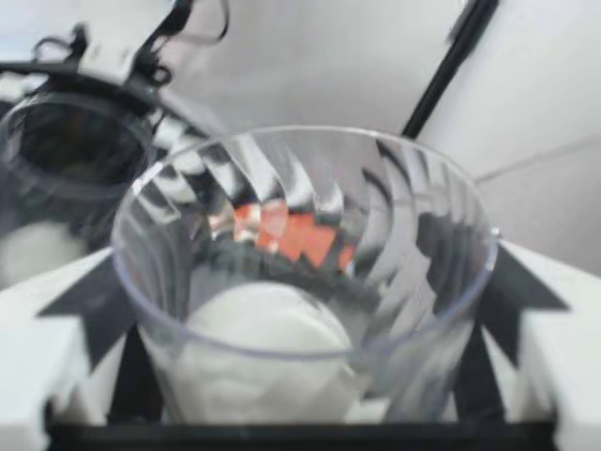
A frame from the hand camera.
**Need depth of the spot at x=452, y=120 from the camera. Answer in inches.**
33.1 inches

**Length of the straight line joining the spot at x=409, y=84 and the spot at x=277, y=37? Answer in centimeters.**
21.9 centimeters

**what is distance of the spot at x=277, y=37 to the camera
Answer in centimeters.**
92.7 centimeters

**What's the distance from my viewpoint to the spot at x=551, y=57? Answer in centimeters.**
75.4 centimeters

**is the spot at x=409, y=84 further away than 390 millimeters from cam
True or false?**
True

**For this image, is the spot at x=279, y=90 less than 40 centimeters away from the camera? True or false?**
False

